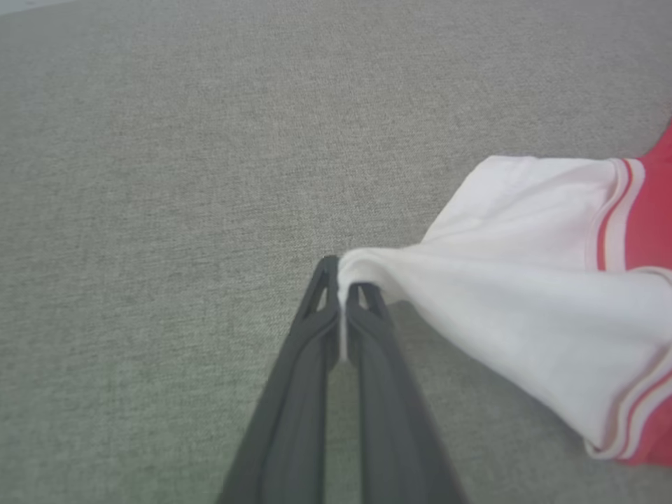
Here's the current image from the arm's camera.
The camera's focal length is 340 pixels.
If I'm looking through this camera, how far away is the spot at pixel (x=134, y=214)? Tell me briefly.
=> 6.2 inches or so.
How much distance separates the camera from the spot at pixel (x=637, y=134)? Answer in a sentence.
=> I'd say 6.8 inches.
How far back is the spot at pixel (x=217, y=246) relative to the spot at pixel (x=553, y=386), as seen by the camera? Tell me briefly.
=> About 1.8 inches.
Is the separation between the spot at pixel (x=176, y=154) and the camera under 20 inches? Return a boolean.
=> true
Can you tell how far the spot at pixel (x=200, y=456) is from the camera? Tell me briefly.
=> Maybe 4.5 inches.
I want to know how far the spot at pixel (x=161, y=145) is from the camera. Tell me briefly.
=> 7.0 inches or so.
how far away is the spot at pixel (x=161, y=145) from the spot at pixel (x=134, y=214)
Answer in a sentence.
=> My estimate is 1.7 inches.
